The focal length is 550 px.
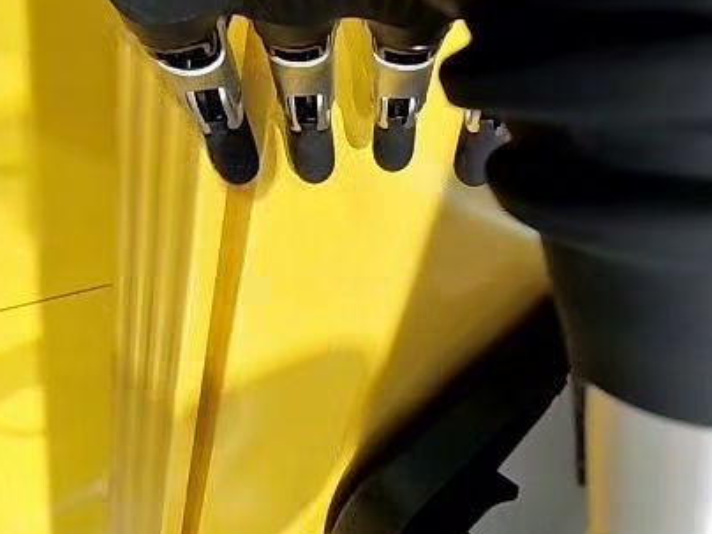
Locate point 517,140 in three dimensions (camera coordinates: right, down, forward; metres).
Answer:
(0.019, -0.015, 0.066)

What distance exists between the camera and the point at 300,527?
0.290 metres

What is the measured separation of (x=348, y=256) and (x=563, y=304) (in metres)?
0.132

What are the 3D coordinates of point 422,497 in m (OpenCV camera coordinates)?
(0.034, 0.120, 0.284)

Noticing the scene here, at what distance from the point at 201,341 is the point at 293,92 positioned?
0.270 ft

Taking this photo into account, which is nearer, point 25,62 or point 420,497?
point 420,497

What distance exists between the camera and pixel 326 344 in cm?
21.8

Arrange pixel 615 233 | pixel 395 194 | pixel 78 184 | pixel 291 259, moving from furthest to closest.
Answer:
pixel 78 184 → pixel 395 194 → pixel 291 259 → pixel 615 233

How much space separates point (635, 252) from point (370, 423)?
0.250 metres

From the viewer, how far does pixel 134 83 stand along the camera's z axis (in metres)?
0.142

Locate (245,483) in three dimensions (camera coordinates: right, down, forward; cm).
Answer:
(-4.6, 9.0, 22.6)

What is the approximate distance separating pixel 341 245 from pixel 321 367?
5.8cm

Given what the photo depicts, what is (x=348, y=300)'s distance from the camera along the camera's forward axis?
21.2 cm

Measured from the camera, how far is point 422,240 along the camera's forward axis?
0.233 metres

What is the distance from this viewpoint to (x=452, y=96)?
0.067 metres

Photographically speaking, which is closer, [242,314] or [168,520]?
[242,314]

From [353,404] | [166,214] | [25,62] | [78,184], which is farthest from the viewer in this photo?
[78,184]

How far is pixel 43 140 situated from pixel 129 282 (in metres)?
0.401

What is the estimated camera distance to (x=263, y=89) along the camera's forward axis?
13.9cm

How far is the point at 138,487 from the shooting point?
0.683ft

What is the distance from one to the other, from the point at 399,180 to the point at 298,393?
93mm

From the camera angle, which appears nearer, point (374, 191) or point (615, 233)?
point (615, 233)

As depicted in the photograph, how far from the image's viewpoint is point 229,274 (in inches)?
6.37
